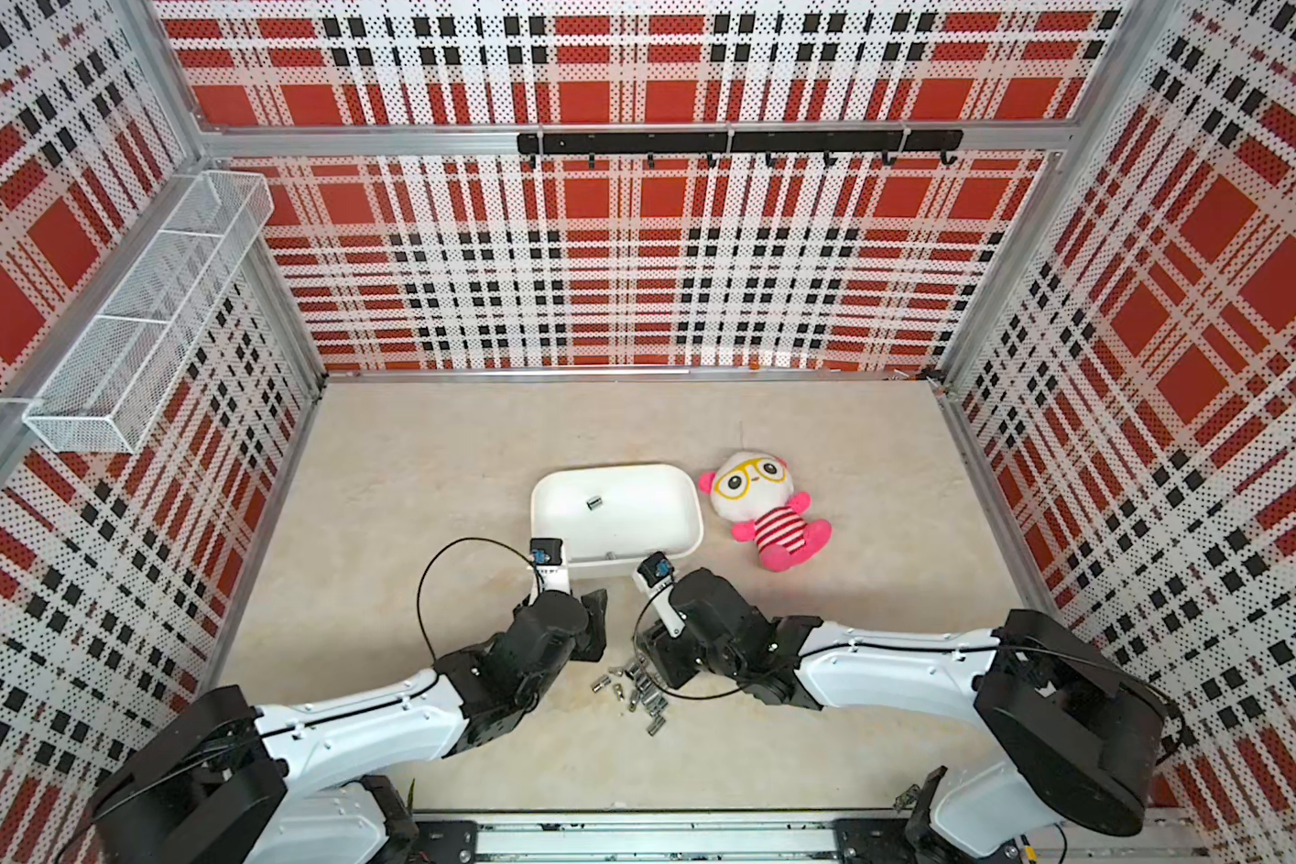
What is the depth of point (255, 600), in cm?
96.4
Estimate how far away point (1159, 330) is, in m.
0.808
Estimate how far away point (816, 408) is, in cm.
120.3
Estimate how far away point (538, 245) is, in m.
1.080
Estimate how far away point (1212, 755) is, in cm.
74.5
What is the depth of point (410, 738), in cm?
54.4
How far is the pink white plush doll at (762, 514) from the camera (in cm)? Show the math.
Endpoints: (731, 537), (792, 492)
Real span ≈ 11.5 cm
Span in the image = √((792 - 731)² + (537 - 492)²) = 76 px
Focal length ≈ 670 px
Distance from the camera = focal length × real span / span in the image = 670 × 11.5 / 76 = 101.4 cm
